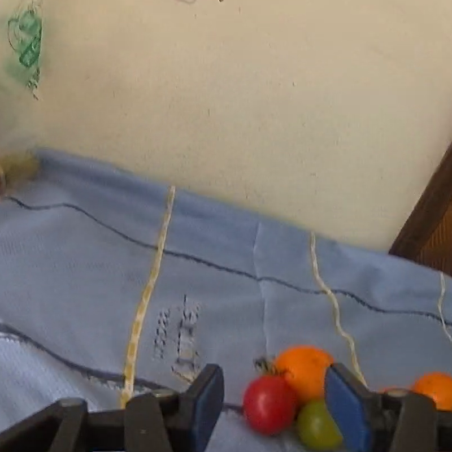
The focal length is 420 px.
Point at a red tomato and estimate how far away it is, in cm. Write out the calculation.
Position in the image: (268, 404)
Edge pixels: (270, 375), (270, 435)
Span in the image = 435 - 375 = 60 px
Real span ≈ 3.1 cm
Distance = focal length · real span / span in the image = 420 · 3.1 / 60 = 21.7 cm
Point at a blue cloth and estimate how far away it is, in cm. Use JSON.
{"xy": [14, 314], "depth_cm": 19.5}
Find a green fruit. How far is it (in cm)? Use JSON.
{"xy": [318, 431], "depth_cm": 20.2}
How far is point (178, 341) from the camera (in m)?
0.24
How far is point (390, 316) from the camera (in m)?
0.39
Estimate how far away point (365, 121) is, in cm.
40.8
